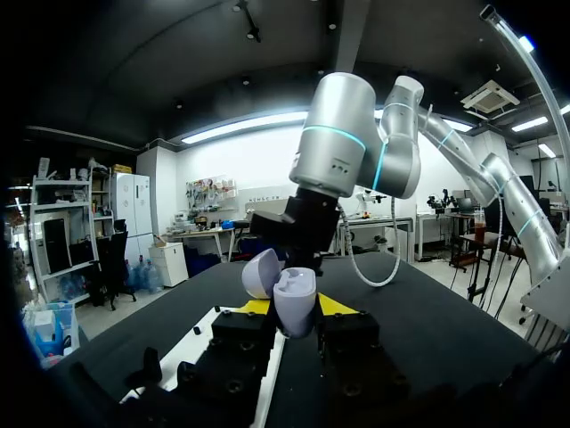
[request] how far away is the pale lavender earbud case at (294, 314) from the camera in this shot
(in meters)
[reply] 0.10
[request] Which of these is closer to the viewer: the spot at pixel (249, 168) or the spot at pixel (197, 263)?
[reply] spot at pixel (197, 263)
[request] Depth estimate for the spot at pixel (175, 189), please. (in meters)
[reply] 3.31
